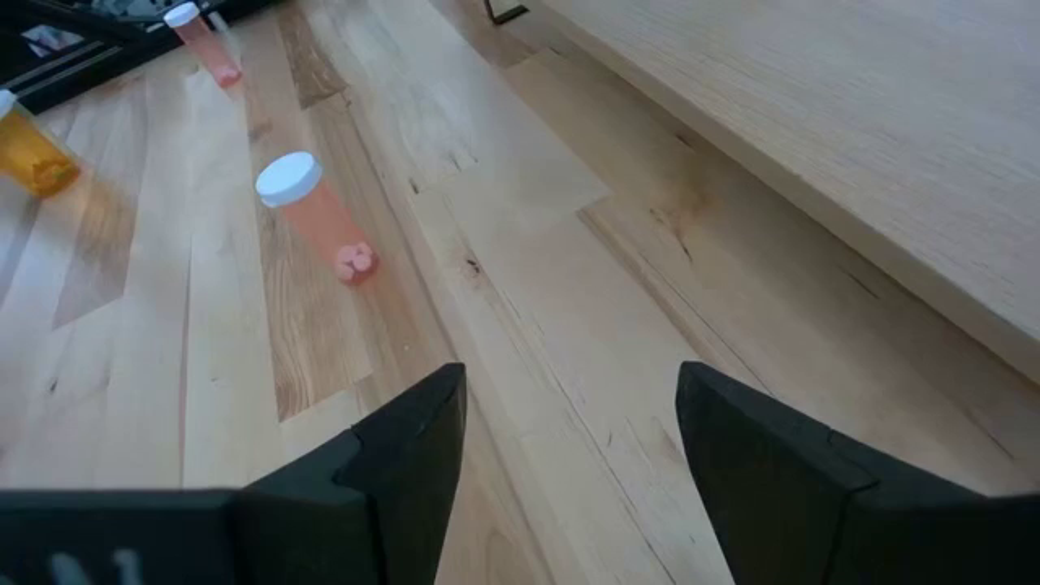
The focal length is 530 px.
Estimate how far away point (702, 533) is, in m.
0.15
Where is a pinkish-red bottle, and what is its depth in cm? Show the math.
Pixel: (317, 220)
Edge pixels: (277, 160), (353, 283)
Apparent size = √((353 - 277)² + (283 - 160)²) = 145 px
Real size ≈ 6.6 cm
Depth = focal length × real size / apparent size = 530 × 6.6 / 145 = 24.1 cm
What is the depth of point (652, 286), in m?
0.21
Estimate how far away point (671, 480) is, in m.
0.16
